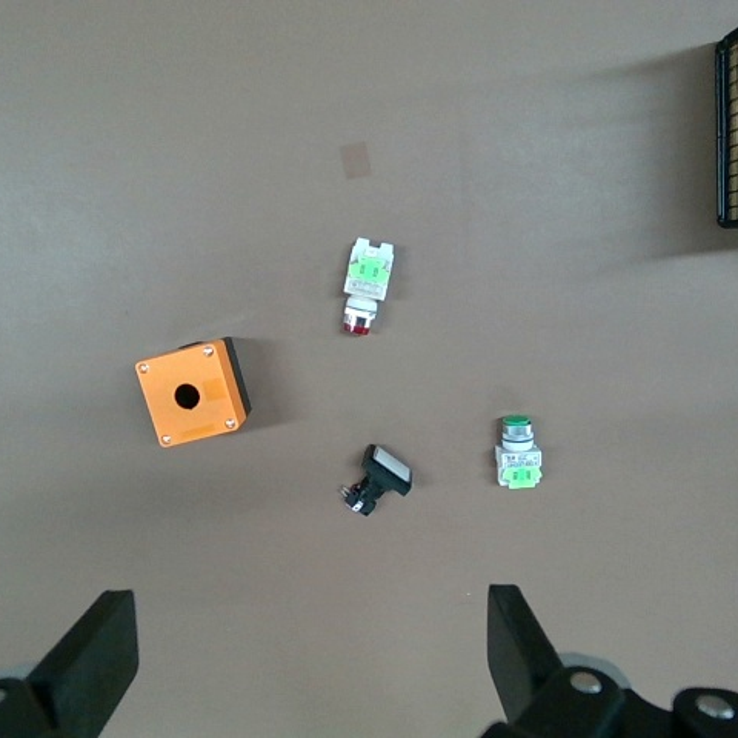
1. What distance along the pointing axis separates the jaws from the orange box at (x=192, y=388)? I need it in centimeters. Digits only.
35.5
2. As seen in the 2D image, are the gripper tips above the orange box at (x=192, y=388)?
no
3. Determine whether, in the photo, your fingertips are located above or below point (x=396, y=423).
below
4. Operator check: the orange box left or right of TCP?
left
